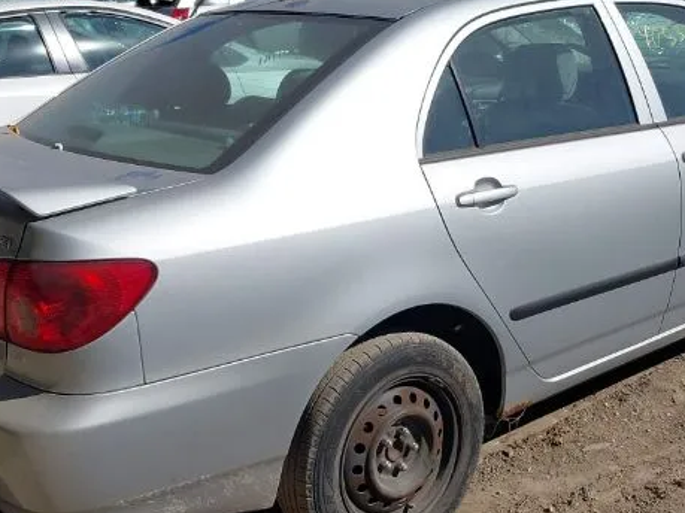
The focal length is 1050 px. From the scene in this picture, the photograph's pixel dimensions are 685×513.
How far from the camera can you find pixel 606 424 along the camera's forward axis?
3.85m

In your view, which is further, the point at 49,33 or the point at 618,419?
the point at 49,33

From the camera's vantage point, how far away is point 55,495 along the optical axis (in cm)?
248

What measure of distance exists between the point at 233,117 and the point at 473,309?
2.93 feet

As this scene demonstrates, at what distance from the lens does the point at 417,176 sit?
2926 mm

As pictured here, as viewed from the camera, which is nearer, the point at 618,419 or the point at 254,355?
the point at 254,355

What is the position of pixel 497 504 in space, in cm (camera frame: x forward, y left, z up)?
(336, -50, -79)

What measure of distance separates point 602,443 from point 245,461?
1568mm

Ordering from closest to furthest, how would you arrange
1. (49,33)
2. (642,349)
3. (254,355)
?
1. (254,355)
2. (642,349)
3. (49,33)

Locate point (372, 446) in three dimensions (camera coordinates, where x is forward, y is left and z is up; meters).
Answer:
(2.91, -0.08, -0.52)

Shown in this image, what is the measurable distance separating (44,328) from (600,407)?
7.57 feet

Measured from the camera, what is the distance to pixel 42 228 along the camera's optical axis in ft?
8.06

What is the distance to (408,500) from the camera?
307cm

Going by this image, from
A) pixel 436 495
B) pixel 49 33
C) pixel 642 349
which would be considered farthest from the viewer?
pixel 49 33

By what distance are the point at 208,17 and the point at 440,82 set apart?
1.12 meters

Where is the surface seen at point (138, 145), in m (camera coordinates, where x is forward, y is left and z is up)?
(3.10, 0.60, 0.33)

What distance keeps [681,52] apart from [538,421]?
1.52 metres

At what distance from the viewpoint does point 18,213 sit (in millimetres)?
2506

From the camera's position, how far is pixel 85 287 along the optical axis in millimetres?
2420

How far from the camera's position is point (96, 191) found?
2581 millimetres

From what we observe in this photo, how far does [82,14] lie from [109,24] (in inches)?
7.5

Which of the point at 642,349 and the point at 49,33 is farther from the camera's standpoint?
the point at 49,33

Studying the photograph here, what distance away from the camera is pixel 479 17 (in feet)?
10.8
